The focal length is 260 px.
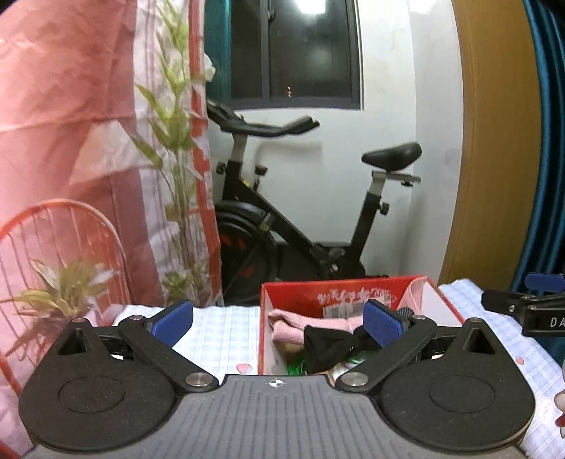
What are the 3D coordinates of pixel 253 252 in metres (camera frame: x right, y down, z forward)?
(-0.109, 0.061, 1.166)

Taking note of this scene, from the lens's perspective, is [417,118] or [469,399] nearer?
[469,399]

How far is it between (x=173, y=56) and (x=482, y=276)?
122.2cm

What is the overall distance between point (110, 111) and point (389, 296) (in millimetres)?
698

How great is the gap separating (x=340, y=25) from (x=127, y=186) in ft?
4.394

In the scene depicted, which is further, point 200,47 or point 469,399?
point 200,47

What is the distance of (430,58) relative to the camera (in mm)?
766

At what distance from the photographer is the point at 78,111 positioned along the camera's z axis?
1.201 ft

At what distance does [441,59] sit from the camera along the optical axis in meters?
0.678

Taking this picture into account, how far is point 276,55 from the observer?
1.193m

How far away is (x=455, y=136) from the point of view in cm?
71.4

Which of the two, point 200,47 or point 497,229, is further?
point 200,47

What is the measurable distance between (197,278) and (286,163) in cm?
71.8

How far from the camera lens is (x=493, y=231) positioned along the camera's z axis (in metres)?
0.622

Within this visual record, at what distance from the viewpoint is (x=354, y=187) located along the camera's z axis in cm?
126.8

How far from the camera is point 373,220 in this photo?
101.9 cm

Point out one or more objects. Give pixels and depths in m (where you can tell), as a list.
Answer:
- pink curtain (64, 117)
- folded pink towel (290, 323): 0.379 m
- white checked bedsheet (218, 328): 0.511 m
- black exercise bike (291, 228): 1.119 m

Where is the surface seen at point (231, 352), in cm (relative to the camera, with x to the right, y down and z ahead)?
(-8.6, 20.9, 45.1)
